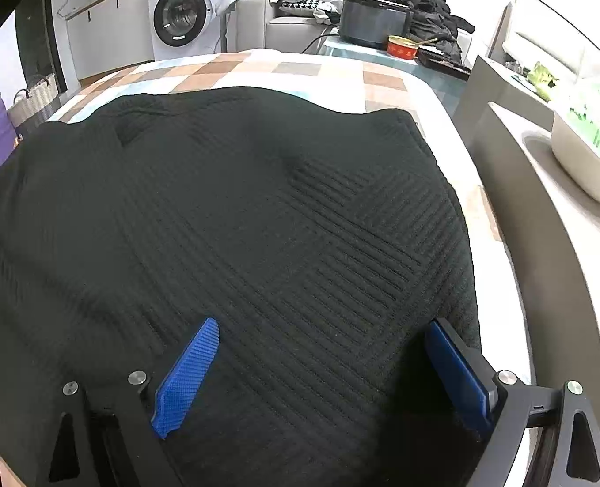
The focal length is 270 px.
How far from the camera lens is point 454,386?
0.245ft

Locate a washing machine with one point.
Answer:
(183, 19)

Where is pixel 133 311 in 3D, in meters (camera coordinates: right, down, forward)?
(-0.086, 0.034, 0.116)

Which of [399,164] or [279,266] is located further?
[399,164]

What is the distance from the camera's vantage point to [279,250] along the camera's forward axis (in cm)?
14.2

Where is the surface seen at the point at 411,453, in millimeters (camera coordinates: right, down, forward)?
(44, 87, 79)

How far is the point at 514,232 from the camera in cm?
17.2

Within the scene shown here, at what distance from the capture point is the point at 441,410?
9.0 cm

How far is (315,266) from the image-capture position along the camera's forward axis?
0.448ft

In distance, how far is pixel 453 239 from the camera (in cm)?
14.3

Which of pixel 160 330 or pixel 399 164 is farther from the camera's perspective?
pixel 399 164

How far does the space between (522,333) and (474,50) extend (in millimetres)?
2717

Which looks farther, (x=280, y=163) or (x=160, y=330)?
(x=280, y=163)

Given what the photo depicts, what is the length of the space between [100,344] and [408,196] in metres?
0.20

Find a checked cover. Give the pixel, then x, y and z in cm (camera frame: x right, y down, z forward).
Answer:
(293, 70), at (-1.4, -25.1, 33.6)

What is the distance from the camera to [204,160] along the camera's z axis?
0.610 ft

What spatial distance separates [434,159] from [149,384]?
0.23 meters

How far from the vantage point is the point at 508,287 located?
14.7cm

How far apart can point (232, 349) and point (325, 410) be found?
0.05 metres
